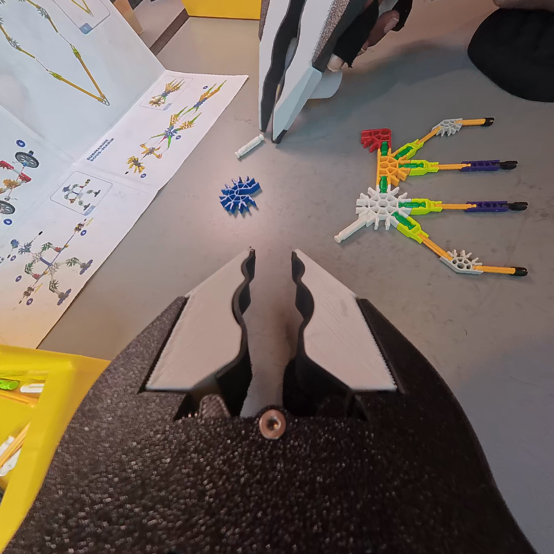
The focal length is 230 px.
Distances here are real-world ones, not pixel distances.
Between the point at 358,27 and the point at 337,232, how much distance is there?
0.151 metres

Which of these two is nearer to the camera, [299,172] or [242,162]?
[299,172]

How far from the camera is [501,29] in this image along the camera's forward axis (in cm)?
20.0

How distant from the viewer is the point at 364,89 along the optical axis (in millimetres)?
234

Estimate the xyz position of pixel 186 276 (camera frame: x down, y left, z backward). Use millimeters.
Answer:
(-1, 74, -190)

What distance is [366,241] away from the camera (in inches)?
6.66

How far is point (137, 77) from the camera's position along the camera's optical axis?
0.312m

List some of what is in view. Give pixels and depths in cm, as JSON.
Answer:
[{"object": "unfolded instruction sheet", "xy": [99, 168], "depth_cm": 27.5}, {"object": "yellow parts bin", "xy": [27, 398], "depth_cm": 16.6}]

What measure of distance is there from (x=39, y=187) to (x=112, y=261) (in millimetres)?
165

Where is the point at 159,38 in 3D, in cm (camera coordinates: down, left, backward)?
(-39.9, 19.6, -38.9)

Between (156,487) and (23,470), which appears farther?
(23,470)

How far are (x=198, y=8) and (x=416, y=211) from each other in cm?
49.3

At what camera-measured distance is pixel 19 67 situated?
0.239m

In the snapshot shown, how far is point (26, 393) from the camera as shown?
0.174 meters

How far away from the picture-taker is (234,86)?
28.5 cm

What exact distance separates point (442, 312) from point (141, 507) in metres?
0.160

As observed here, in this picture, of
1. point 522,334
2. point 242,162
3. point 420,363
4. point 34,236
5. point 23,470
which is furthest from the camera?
point 34,236

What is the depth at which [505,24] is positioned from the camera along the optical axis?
20.1 centimetres
